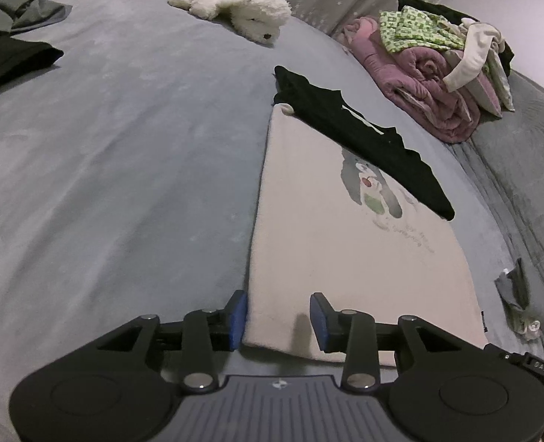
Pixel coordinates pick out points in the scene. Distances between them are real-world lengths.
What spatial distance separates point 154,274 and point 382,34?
135.5 cm

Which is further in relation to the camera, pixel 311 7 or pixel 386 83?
pixel 311 7

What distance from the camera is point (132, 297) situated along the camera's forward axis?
12.6 cm

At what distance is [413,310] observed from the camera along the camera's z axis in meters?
0.241

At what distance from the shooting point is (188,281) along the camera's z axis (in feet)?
0.492

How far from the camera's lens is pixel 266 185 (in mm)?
231

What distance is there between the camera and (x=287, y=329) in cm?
16.1

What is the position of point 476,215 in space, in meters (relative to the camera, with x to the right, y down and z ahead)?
(0.620, -0.024, 0.675)

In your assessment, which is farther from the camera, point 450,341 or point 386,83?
point 386,83

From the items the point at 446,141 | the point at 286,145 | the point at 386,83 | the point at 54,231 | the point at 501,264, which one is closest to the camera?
the point at 54,231

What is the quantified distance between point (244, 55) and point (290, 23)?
0.788 metres

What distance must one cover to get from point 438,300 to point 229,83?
0.370m

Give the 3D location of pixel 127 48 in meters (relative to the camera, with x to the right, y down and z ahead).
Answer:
(-0.177, -0.211, 0.255)

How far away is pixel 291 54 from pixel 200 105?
451 mm

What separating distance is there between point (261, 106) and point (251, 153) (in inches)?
4.18

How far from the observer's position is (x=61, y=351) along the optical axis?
8.9cm

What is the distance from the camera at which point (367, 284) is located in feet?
0.747

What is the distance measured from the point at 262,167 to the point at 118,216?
0.452ft

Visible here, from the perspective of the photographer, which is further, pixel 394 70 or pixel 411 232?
pixel 394 70

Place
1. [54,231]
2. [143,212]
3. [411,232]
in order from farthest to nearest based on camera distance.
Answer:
1. [411,232]
2. [143,212]
3. [54,231]

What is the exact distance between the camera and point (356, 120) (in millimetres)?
461

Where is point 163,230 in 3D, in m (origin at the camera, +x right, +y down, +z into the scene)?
(-0.066, 0.005, 0.159)

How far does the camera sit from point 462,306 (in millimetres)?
305
